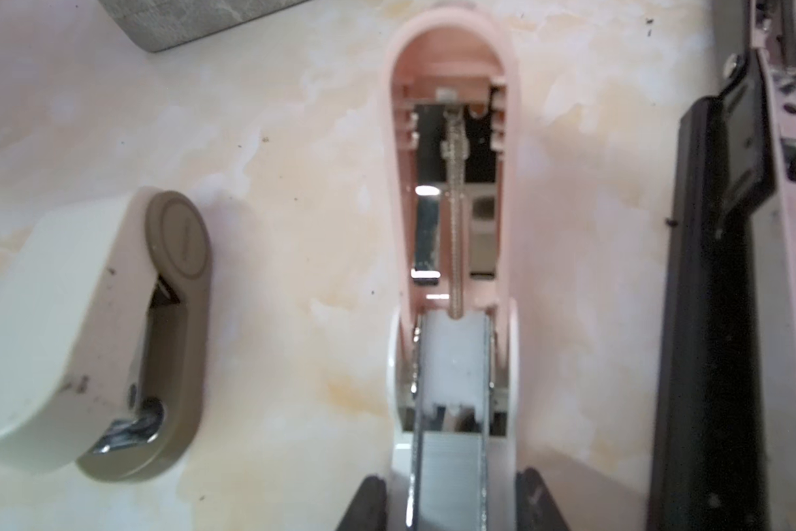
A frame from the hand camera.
When packing items in order from the camera's right side to its left side, would the gripper be packed after the long black stapler at (x=774, y=262)? -> yes
A bar sliding in from the right side of the image would reach which one last, the long black stapler at (x=774, y=262) or the small pink stapler at (x=451, y=180)? -> the small pink stapler
If pixel rows were numbered from the bottom of the photo upward, which of the long black stapler at (x=774, y=262) or the small pink stapler at (x=451, y=180) would sit on a lower-numbered row? -> the long black stapler
